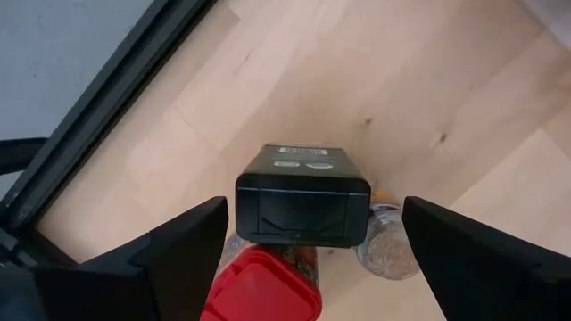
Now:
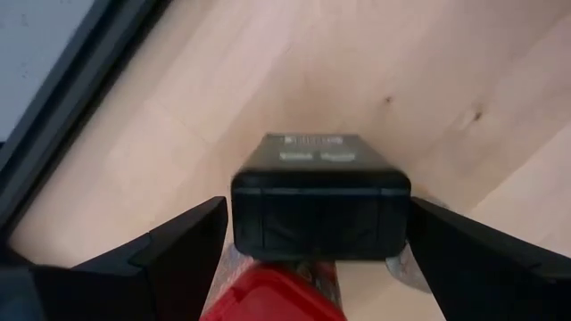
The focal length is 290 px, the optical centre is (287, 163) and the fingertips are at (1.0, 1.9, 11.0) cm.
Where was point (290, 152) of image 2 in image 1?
[282, 160]
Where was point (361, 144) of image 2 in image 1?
[341, 156]
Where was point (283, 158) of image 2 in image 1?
[276, 165]
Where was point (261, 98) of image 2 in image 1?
[263, 114]
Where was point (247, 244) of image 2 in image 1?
[245, 230]
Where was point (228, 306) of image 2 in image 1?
[228, 278]
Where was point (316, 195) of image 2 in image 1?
[300, 194]
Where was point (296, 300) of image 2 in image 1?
[281, 275]
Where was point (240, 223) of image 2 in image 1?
[241, 213]
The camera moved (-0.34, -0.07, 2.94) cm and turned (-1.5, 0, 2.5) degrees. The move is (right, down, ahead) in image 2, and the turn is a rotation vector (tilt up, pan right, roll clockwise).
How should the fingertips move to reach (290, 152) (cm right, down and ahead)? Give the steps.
Match in image 1: (282, 160)
Lens distortion: small
With the camera's turn undone = (282, 160) rotated by (1.5, 0, -2.5) degrees = (282, 153)
Shift in x = 282 - 290 = -8 px, too small to triangulate
Depth: about 11.4 cm
Right of the camera = (x - centre x) * depth / focal length = (290 - 287) * 11.4 / 290 = 0.1 cm
Down from the camera = (y - centre y) * depth / focal length = (152 - 163) * 11.4 / 290 = -0.4 cm
From the fingertips = (right, down, depth) - fingertips = (0.1, -0.4, 11.4) - (1.0, 1.9, 11.0) = (-0.9, -2.3, 0.4) cm
Is that point where the fingertips would close? no
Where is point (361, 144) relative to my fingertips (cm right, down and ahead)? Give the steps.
Match in image 1: (341, 156)
Lens distortion: small
With the camera's turn undone = (341, 156) rotated by (1.5, 0, -2.5) degrees = (341, 146)
Shift in x = 341 - 361 = -20 px
Pixels from centre = 341 - 287 = 54 px
Depth = (focal length * move right - pixels from centre * move ahead) / shift = (290 * (-0.34) - 54 * 2.94) / (-20) = (-98.6 - 158.76) / (-20) = -257.36 / (-20) = 12.9 cm
Right of the camera = (x - centre x) * depth / focal length = (361 - 287) * 12.9 / 290 = 3.3 cm
Down from the camera = (y - centre y) * depth / focal length = (144 - 163) * 12.9 / 290 = -0.8 cm
From the fingertips = (right, down, depth) - fingertips = (3.3, -0.8, 12.9) - (1.0, 1.9, 11.0) = (2.3, -2.7, 1.9) cm
Is that point where the fingertips would close? no
